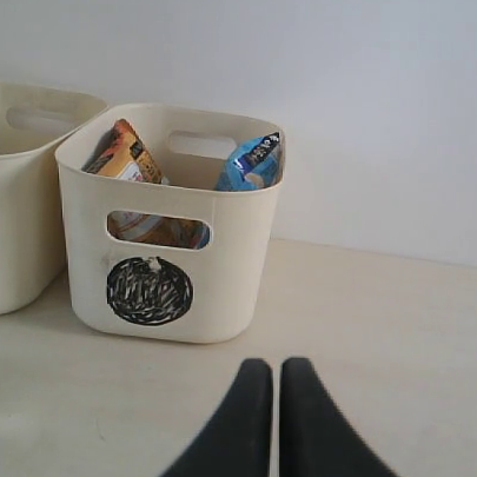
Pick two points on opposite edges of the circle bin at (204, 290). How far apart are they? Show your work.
True size: about 15.8 cm
Edge pixels: (63, 208), (268, 237)
Apparent size = sqrt((268 - 63)^2 + (237 - 208)^2) = 207 px
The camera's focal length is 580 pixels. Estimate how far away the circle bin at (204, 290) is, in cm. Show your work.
Distance = focal length * true size / apparent size = 580 * 15.8 / 207 = 44.3 cm
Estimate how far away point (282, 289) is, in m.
0.594
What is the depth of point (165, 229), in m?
0.496
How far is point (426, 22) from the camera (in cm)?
58.6
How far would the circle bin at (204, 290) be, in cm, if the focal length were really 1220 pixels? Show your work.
Distance = focal length * true size / apparent size = 1220 * 15.8 / 207 = 93.1 cm
